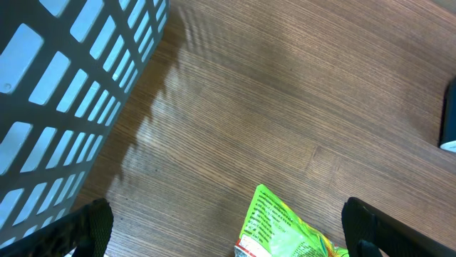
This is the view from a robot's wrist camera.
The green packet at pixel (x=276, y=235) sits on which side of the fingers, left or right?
Right, judging by the image.
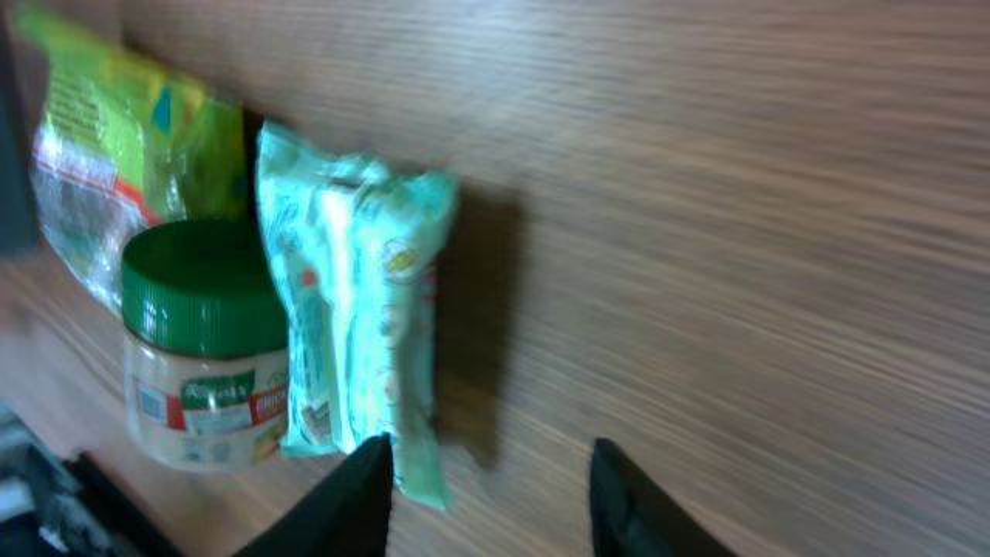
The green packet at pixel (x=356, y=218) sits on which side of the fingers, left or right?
Left, judging by the image.
